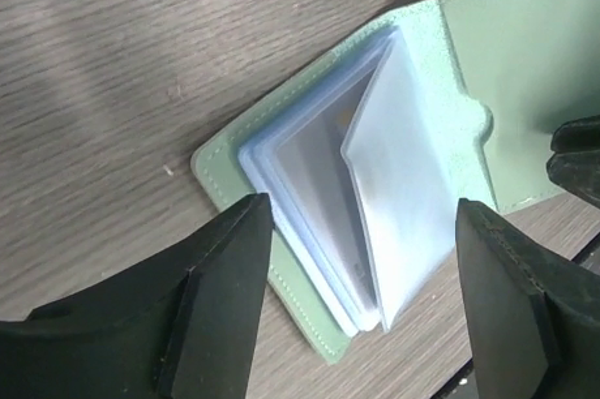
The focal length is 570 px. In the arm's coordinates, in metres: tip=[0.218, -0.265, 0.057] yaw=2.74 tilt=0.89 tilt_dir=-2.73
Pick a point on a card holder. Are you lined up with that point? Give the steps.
Card holder: pixel (515, 44)
Spot straight below the gripper: (288, 175)
Gap right in the image ≈ 0.082 m
Gap up in the image ≈ 0.036 m
Image right, in the arm's axes = (cos(yaw), sin(yaw)) = (cos(2.74), sin(2.74)) = (-0.920, 0.391)
Image up, in the arm's axes = (-sin(yaw), cos(yaw)) = (-0.391, -0.920)
Move = gap right · image right + gap up · image up = 0.082 · (-0.920, 0.391) + 0.036 · (-0.391, -0.920) = (-0.090, -0.001) m
New position = tip + move = (0.218, -0.265) + (-0.090, -0.001) = (0.128, -0.266) m
Length of the move = √((-0.090)² + (-0.001)²) = 0.090 m
Lined up (within 0.02 m)? 0.090 ≥ 0.02, so no
